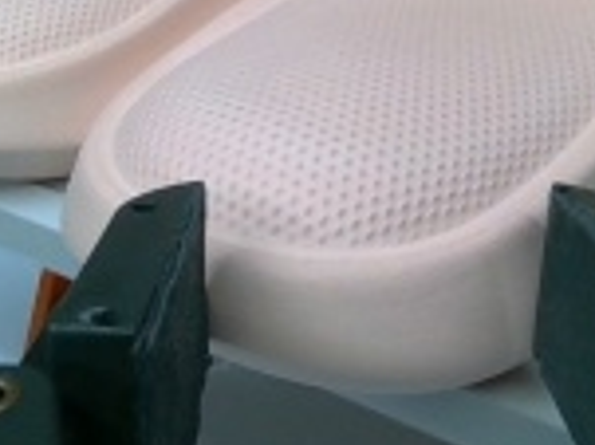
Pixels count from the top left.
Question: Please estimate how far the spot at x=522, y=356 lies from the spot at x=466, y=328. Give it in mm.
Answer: About 15 mm apart.

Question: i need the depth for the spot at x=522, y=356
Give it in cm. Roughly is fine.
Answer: Roughly 12 cm.

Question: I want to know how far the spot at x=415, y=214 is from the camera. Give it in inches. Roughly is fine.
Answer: Estimated at 5 in.

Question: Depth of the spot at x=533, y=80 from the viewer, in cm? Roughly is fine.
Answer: I'd say 15 cm.

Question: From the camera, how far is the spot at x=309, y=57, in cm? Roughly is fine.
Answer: It's roughly 16 cm from the lens.

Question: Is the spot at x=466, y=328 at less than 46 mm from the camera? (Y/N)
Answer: N.

